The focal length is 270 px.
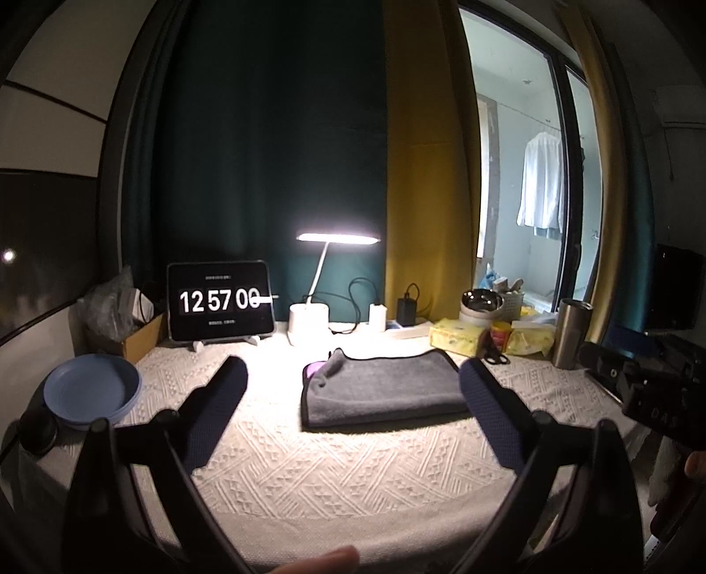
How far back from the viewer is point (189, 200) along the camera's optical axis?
54.1cm

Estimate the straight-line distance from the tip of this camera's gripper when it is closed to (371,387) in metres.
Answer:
0.330

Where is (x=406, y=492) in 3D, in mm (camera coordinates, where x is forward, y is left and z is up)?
(229, -61, -228)

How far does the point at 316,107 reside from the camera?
539 millimetres

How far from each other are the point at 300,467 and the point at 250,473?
6.0 cm

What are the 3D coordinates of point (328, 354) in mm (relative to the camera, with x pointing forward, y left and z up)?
(542, 45, -141)

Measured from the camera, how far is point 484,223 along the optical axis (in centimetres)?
226.2

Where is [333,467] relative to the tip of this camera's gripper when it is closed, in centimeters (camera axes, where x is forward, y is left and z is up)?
(13.6, 2.0, -17.9)

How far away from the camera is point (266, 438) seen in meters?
0.301

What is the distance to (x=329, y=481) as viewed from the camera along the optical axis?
0.245m

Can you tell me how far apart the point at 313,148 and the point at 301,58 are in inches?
10.18

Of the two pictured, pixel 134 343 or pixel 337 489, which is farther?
pixel 134 343

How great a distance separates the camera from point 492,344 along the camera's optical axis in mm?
577

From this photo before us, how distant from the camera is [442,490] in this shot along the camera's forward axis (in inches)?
8.99

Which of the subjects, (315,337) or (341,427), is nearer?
(341,427)

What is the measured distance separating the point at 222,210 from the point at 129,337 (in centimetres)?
35.7

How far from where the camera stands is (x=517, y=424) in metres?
0.064

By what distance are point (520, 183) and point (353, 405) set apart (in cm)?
262.1

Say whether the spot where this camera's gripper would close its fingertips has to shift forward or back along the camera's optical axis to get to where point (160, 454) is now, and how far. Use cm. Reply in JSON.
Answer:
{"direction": "back", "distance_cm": 8.1}

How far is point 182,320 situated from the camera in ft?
1.630

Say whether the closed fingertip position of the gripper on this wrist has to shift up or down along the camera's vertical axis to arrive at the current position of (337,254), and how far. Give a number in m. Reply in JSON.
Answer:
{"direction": "up", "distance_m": 0.109}

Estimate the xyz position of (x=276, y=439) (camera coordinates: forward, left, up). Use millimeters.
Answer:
(304, 97, -200)

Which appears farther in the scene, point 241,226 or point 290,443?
point 241,226

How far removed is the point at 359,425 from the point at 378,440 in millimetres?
39

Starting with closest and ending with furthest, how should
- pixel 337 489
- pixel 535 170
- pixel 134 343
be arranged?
pixel 337 489 < pixel 134 343 < pixel 535 170

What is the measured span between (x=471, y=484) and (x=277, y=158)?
70.3 cm

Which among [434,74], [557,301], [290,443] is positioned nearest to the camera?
[290,443]
